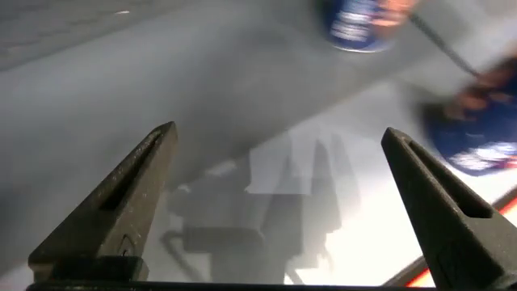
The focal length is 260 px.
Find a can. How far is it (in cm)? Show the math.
Position in the image: (363, 23)
Endpoints: (328, 26), (398, 26)
Apparent span = 398 - 328 = 70 px
Actual span: about 6.0 cm
Distance from the camera = focal length * actual span / apparent span = 260 * 6.0 / 70 = 22.3 cm
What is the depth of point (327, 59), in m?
0.244
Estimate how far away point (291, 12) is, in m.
0.265
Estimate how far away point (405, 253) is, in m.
0.182
